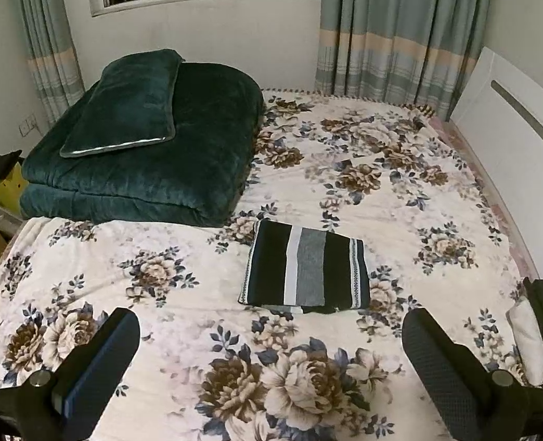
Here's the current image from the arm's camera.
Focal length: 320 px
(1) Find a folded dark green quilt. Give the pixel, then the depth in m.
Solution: (147, 155), 0.871 m
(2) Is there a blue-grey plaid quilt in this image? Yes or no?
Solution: no
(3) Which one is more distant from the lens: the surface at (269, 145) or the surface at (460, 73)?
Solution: surface at (460, 73)
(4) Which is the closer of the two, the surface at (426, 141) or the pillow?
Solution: pillow
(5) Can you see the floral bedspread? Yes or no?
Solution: yes
